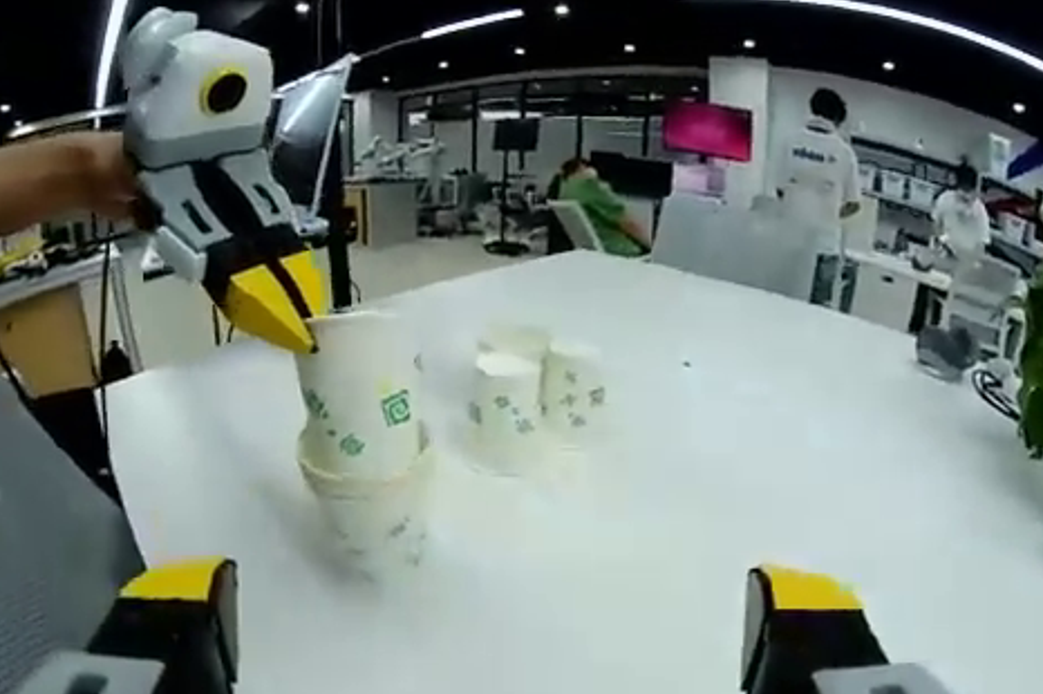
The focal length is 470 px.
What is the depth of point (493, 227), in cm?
519.9
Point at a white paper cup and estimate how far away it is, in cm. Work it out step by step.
Location: (571, 383)
Edges: (575, 343), (575, 444)
Size in the image = 444 - 343 = 101 px
Actual size ≈ 9.0 cm
Depth = focal length · actual size / size in the image = 470 · 9.0 / 101 = 41.9 cm
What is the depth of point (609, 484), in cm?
36.4
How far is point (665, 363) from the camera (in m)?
0.59
